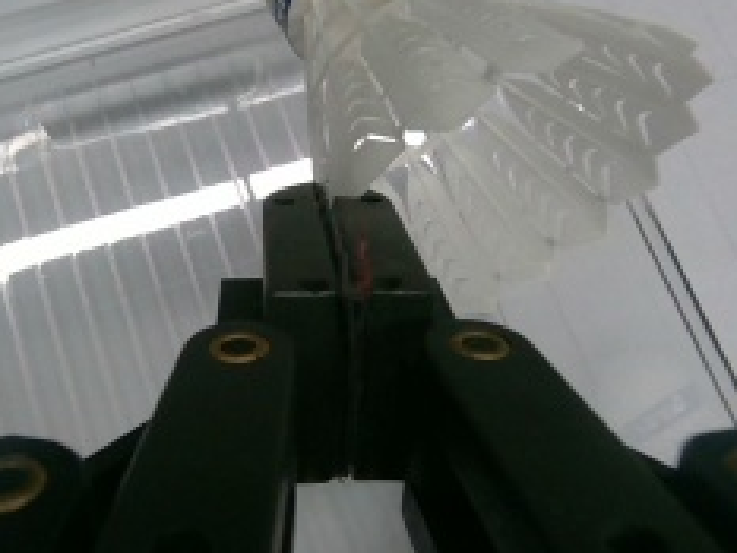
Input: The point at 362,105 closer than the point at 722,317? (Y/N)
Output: Y
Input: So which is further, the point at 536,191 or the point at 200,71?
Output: The point at 200,71
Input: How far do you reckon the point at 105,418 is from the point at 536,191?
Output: Approx. 12.4 centimetres
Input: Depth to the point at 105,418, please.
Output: Approx. 18.0 centimetres
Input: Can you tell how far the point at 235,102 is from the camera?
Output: Approx. 20.9 centimetres
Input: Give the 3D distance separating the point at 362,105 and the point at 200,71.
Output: Approx. 11.0 centimetres
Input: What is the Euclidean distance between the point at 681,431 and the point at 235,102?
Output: Approx. 16.3 centimetres
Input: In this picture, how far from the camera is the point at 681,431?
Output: Approx. 20.7 centimetres
